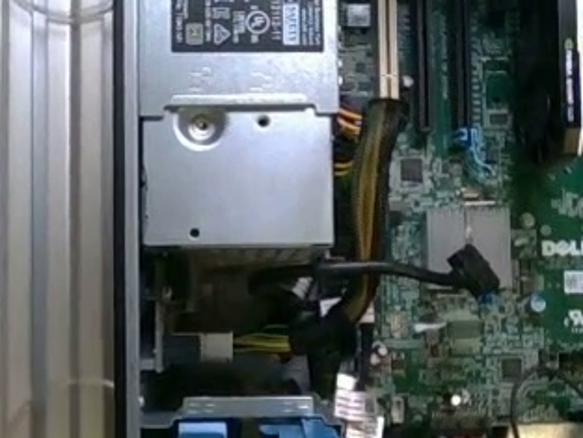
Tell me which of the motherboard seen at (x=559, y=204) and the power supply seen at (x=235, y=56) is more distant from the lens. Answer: The motherboard sits farther back.
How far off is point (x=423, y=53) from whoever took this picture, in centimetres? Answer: Around 40 cm.
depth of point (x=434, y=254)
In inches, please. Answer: Maybe 15 in.
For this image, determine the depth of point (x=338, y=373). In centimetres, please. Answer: I'd estimate 33 cm.
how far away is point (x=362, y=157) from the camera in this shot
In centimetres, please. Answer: Maybe 31 cm.
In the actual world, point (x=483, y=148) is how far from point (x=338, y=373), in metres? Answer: About 0.15 m, straight-line.
